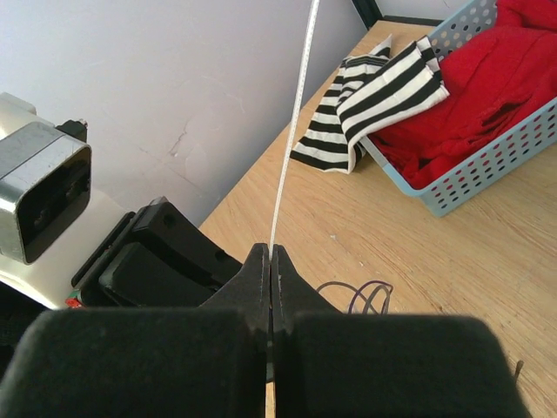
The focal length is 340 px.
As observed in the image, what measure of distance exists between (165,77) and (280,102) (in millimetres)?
246

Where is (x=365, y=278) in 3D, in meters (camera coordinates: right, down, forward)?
(0.113, 0.089, 0.455)

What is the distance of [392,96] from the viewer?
0.468m

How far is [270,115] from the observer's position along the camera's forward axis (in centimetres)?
75.2

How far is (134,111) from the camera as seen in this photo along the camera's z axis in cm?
62.2

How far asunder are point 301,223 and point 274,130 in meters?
0.294

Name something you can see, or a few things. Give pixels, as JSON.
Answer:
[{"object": "zip tie", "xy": [292, 131]}]

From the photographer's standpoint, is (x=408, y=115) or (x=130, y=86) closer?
(x=408, y=115)

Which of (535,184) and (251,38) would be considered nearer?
(535,184)

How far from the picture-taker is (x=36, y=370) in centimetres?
3.0

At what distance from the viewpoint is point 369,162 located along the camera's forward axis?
1.772ft

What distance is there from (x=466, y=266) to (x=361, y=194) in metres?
0.184

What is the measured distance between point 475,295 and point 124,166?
2.037 feet

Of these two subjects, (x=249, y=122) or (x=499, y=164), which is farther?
(x=249, y=122)

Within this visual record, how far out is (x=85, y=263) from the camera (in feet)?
0.489

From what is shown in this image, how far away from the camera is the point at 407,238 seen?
44.5 cm

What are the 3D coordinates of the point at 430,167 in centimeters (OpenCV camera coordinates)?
(18.4, -5.3, 41.8)

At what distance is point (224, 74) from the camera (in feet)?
2.177
